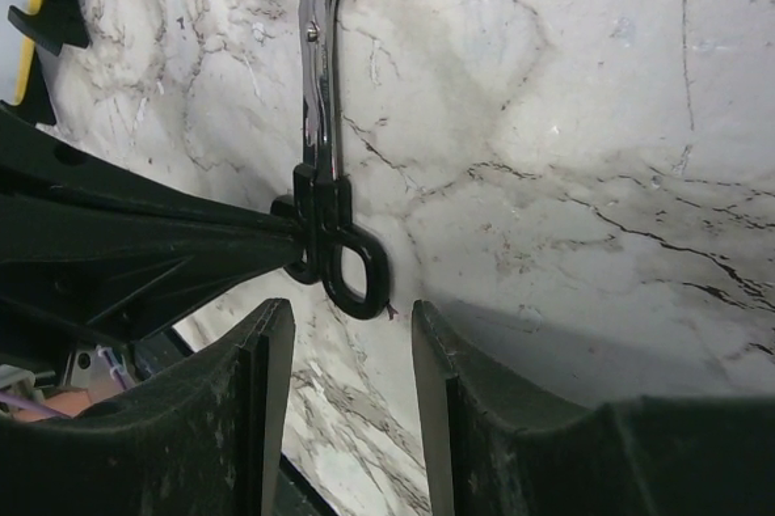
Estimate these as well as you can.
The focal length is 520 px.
the scissors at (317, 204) left or right of hand: left
the scissors distance along gripper axis: 4 cm
